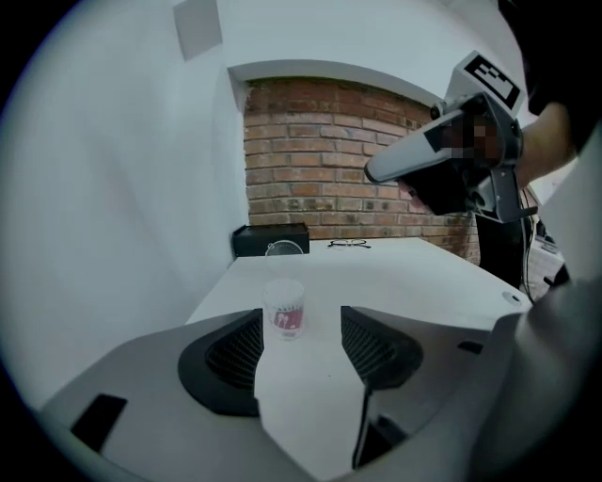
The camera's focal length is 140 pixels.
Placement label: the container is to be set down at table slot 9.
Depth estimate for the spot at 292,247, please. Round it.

Approximately 44 cm.

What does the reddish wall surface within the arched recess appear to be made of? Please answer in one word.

Brick

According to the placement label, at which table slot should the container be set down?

The container should be set down at table slot 9.

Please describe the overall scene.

A gripper faces a white table in a room with white walls and an arched recess of exposed brick. A translucent container with a pink design stands on the table, with a pair of eyeglasses and a black box farther back. At the right, a person's arm extends beside a grey and black device bearing a black and white marker.

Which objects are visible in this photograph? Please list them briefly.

Table, translucent container, eyeglasses, black box, handheld device, gripper jaws

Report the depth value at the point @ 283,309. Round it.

Approximately 15 cm.

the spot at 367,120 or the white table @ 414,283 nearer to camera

The white table @ 414,283.

